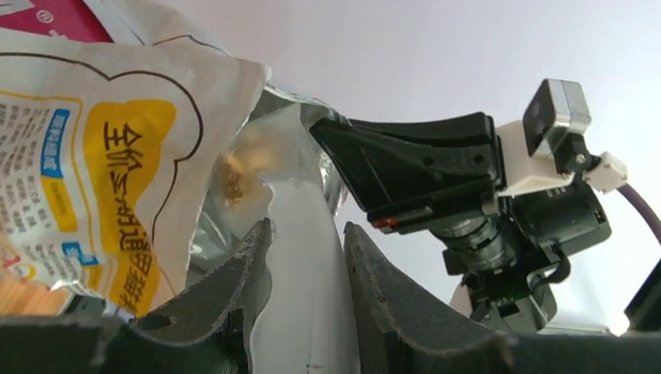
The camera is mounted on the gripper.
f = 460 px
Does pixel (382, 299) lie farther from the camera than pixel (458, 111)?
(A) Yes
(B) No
(B)
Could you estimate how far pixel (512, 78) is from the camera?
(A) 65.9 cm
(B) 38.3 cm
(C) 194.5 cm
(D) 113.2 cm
(A)
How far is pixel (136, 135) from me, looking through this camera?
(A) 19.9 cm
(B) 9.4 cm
(A)
